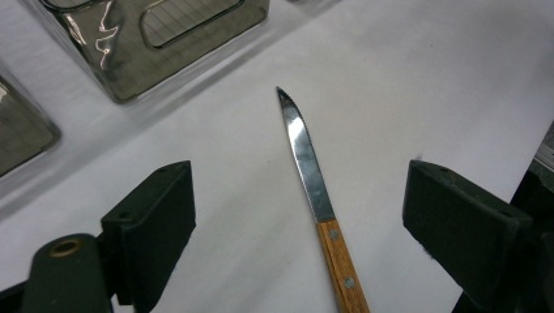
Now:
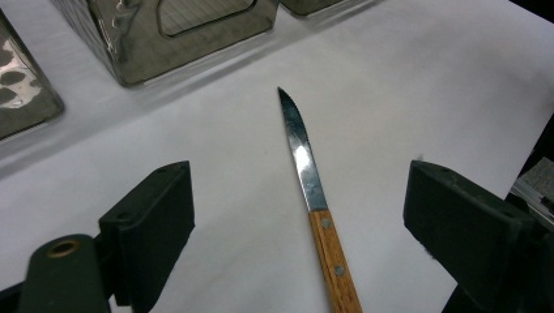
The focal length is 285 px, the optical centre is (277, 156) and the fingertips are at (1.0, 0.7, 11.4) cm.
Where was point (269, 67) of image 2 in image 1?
[266, 64]
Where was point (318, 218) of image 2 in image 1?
[325, 229]
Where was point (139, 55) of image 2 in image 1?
[128, 69]
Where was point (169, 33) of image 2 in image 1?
[155, 44]
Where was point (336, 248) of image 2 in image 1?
[345, 259]
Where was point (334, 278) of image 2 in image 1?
[345, 291]
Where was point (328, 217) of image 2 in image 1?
[336, 227]
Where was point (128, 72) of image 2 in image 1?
[120, 88]
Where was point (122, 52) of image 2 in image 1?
[110, 72]
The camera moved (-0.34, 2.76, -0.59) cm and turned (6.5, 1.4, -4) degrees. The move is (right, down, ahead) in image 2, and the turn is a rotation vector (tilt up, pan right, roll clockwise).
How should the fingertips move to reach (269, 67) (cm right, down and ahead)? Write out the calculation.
Match in image 1: (266, 64)
Lens distortion: small
Without the rotation = (266, 64) rotated by (-6.5, -1.4, 4) degrees = (265, 98)
Disparity in y = 98 - 67 = 31 px
Pixels from centre = 98 - 156 = -58 px
Depth = (focal length × move down - pixels from centre × move ahead) / disparity = (285 × 2.76 - (-58) × (-0.59)) / 31 = (786.6 - 34.22) / 31 = 752.38 / 31 = 24.3 cm
Right of the camera = (x - centre x) × depth / focal length = (269 - 277) × 24.3 / 285 = -0.7 cm
Down from the camera = (y - centre y) × depth / focal length = (67 - 156) × 24.3 / 285 = -7.6 cm
Offset = (right, down, depth) - fingertips = (-0.7, -7.6, 24.3) - (1.0, 0.7, 11.4) = (-1.7, -8.3, 12.9) cm
Is that point where the fingertips would close? no
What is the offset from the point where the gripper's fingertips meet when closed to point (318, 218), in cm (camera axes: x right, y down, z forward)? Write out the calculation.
Match in image 1: (325, 229)
Lens distortion: small
Without the rotation = (325, 229) rotated by (-6.5, -1.4, 4) degrees = (313, 267)
Disparity in y = 267 - 218 = 49 px
Pixels from centre = 267 - 156 = 111 px
Depth = (focal length × move down - pixels from centre × move ahead) / disparity = (285 × 2.76 - 111 × (-0.59)) / 49 = (786.6 - (-65.49)) / 49 = 852.09 / 49 = 17.4 cm
Right of the camera = (x - centre x) × depth / focal length = (318 - 277) × 17.4 / 285 = 2.5 cm
Down from the camera = (y - centre y) × depth / focal length = (218 - 156) × 17.4 / 285 = 3.8 cm
Offset = (right, down, depth) - fingertips = (2.5, 3.8, 17.4) - (1.0, 0.7, 11.4) = (1.5, 3.1, 6.0) cm
Is that point where the fingertips would close? no
